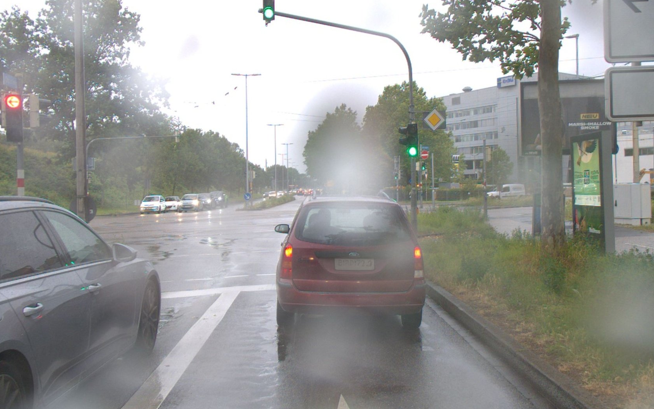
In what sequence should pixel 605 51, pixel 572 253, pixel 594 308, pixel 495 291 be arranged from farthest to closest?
pixel 572 253 > pixel 495 291 > pixel 594 308 > pixel 605 51

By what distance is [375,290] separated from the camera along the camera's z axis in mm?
6384

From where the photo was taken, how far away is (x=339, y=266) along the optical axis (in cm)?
639

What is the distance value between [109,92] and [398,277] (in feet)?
195

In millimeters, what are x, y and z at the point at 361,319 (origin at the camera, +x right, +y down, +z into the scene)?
(342, 1103, 6393)

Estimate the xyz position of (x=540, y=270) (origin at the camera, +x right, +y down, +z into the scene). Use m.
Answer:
(3.19, 0.94, 9.43)

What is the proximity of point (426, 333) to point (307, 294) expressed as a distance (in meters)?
1.28

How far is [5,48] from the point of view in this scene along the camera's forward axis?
59700 mm

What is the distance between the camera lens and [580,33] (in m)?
6.23

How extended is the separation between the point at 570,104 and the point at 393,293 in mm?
2564

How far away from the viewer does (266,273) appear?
6391mm

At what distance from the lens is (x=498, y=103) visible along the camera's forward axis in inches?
261

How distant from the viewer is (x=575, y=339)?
626 centimetres

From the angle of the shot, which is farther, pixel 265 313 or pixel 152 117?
pixel 152 117

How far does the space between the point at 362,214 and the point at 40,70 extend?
61.8 metres

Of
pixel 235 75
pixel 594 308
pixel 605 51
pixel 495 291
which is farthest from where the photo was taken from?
pixel 235 75

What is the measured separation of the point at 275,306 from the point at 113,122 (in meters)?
55.6

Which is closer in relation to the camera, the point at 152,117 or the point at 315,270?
the point at 315,270

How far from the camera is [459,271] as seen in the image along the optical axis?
975 centimetres

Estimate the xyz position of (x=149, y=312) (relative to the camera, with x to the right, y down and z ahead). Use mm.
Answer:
(-1646, 952, 5878)

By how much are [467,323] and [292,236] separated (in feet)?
7.47

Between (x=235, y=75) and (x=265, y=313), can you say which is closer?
(x=265, y=313)

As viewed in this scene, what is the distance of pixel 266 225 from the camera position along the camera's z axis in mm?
6464
